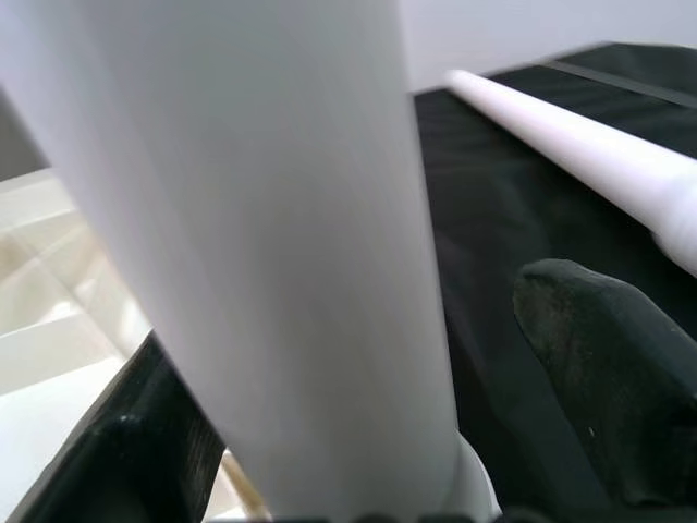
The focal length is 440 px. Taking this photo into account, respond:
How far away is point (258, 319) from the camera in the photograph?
0.060 metres

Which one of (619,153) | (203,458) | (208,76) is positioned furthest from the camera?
(619,153)

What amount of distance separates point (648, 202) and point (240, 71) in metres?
0.248

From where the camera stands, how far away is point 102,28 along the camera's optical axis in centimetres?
4.2

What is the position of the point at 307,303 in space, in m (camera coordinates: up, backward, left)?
(-0.007, -0.060, 0.006)

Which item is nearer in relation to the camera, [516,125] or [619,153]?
[619,153]

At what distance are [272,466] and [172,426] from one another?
0.055 ft

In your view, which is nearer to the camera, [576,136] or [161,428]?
[161,428]

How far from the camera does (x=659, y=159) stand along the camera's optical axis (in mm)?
237

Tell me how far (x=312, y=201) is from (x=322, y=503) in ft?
0.159

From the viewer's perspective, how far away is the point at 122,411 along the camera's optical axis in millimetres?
61

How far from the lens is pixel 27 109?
0.050m

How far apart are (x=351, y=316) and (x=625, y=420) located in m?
0.043

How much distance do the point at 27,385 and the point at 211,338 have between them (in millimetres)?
225

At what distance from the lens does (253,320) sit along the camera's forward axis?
6.0 cm

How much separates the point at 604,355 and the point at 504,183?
28.1 centimetres

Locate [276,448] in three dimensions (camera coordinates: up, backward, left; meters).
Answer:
(-0.029, -0.066, 0.011)

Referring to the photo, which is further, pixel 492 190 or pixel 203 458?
pixel 492 190

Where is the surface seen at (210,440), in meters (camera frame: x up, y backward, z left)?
(-0.029, -0.068, 0.022)

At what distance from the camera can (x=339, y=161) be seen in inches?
2.10

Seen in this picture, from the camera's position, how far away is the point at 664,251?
22.3 centimetres

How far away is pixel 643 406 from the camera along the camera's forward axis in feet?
0.199

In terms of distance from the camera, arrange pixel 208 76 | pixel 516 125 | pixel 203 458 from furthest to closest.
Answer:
pixel 516 125, pixel 203 458, pixel 208 76
